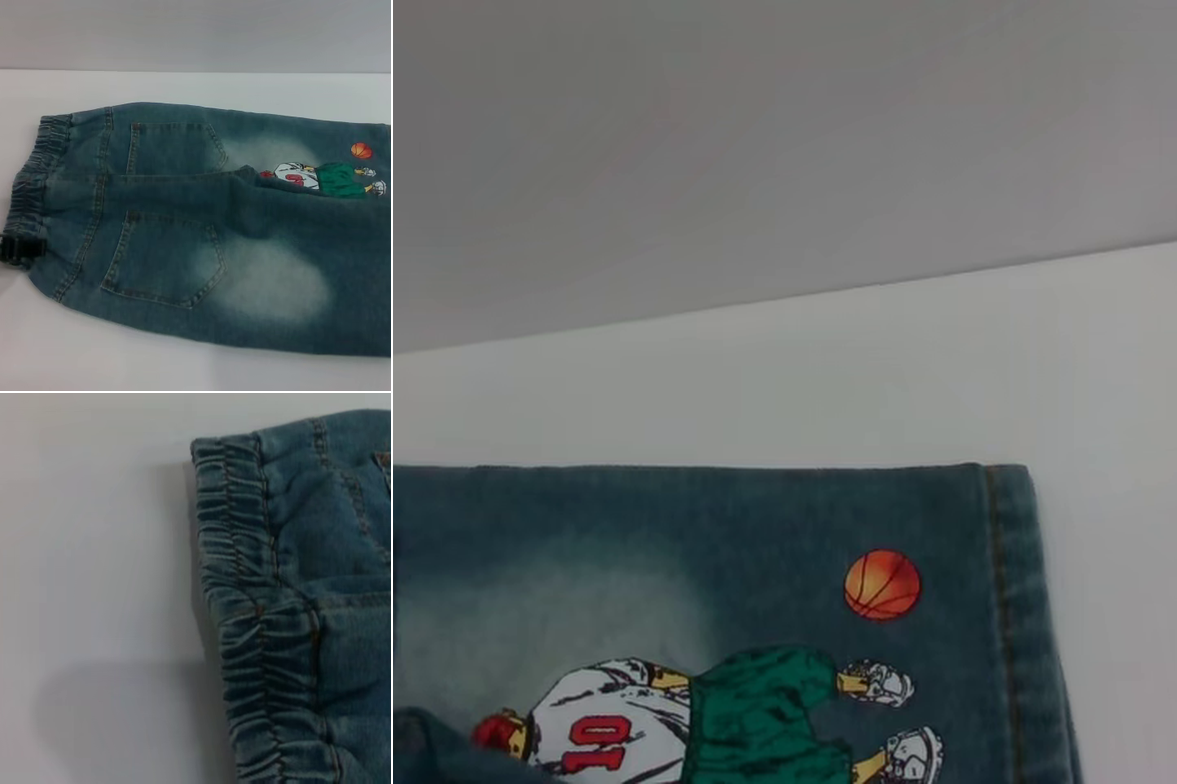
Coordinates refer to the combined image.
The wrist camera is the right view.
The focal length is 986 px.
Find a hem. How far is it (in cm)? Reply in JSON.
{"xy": [1014, 589], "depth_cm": 33.5}
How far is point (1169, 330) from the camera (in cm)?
39.8
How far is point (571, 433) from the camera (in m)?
0.442
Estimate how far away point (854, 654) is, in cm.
33.4
